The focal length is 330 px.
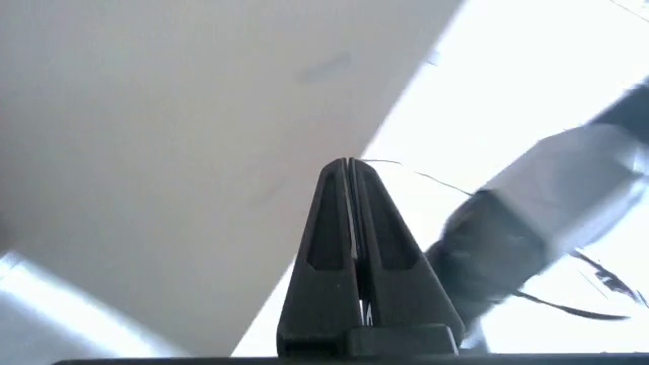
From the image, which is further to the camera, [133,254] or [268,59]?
[133,254]

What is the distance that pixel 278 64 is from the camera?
0.300 m

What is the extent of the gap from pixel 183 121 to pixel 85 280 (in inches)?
16.45

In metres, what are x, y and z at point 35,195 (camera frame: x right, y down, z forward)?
(-0.362, 0.012, 0.409)

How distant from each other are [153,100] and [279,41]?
13.6 centimetres

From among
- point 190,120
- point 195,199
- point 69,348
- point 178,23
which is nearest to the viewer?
point 178,23

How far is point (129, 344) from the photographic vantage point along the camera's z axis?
0.619 metres

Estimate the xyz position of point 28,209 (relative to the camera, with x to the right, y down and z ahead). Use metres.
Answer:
(-0.388, 0.031, 0.428)

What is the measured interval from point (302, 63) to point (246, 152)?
0.399 ft

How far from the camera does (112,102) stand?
317 mm

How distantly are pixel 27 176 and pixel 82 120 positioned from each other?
13.2cm

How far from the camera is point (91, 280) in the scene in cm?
56.5

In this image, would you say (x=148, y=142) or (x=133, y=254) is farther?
(x=133, y=254)

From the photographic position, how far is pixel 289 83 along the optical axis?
314 millimetres

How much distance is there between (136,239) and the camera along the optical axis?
480 mm

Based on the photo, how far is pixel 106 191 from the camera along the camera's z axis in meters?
0.405

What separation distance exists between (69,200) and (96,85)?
0.194 metres

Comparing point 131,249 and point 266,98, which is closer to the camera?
point 266,98

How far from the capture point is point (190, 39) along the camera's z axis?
0.279 meters

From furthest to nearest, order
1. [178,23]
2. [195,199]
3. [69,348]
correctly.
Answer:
[69,348]
[195,199]
[178,23]

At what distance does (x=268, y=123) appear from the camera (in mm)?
343

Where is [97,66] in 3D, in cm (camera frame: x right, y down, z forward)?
(-20.2, -10.6, 29.0)

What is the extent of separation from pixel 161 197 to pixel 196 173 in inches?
2.61
